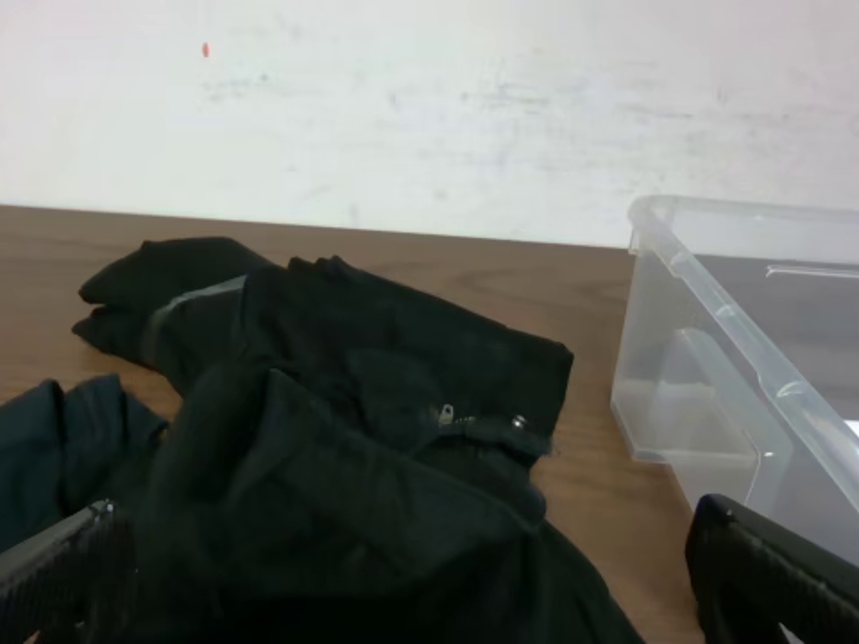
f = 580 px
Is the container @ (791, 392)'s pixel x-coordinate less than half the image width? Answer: no
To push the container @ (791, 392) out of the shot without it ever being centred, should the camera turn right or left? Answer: left
